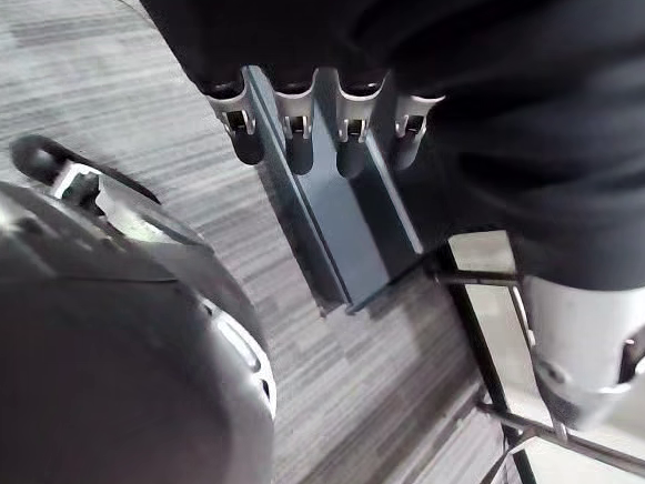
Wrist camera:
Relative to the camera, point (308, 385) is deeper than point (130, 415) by 53 cm.
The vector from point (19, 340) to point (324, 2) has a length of 12 cm.
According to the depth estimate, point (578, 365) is 10 cm from the camera.
